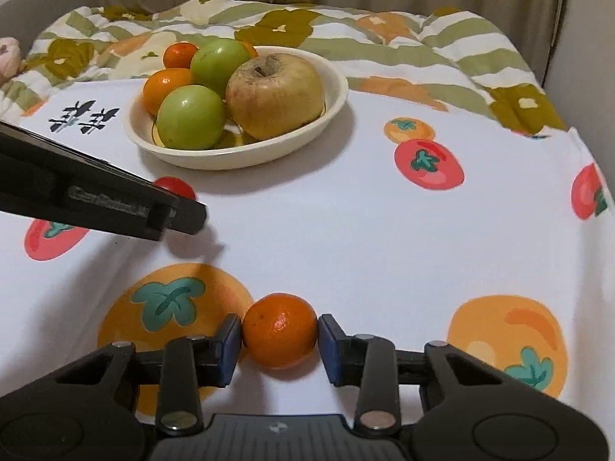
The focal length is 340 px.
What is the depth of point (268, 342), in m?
0.131
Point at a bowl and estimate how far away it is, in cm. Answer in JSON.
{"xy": [243, 154], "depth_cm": 21.7}
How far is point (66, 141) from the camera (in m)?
0.317
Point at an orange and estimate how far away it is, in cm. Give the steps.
Pixel: (280, 324)
Opposite edges: (279, 293), (279, 369)
Size in pixels = 369 - 293 = 76 px
Physical size ≈ 3.2 cm
Distance from the camera = focal length · physical size / size in pixels = 340 · 3.2 / 76 = 14.3 cm
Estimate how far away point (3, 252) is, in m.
0.227
